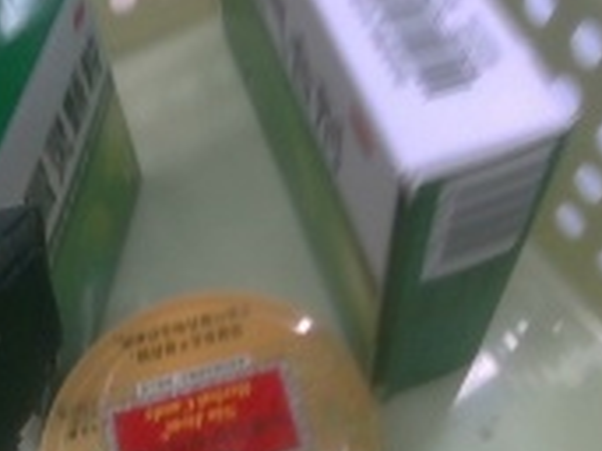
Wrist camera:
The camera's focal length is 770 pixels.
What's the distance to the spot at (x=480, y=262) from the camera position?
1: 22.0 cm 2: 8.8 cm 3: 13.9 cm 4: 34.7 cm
3: 13.9 cm
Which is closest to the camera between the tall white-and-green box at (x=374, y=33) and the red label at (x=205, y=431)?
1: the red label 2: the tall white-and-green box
2: the tall white-and-green box
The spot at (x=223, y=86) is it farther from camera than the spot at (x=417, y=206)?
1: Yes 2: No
1: Yes
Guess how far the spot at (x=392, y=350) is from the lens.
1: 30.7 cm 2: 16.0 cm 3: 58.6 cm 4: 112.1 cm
2: 16.0 cm
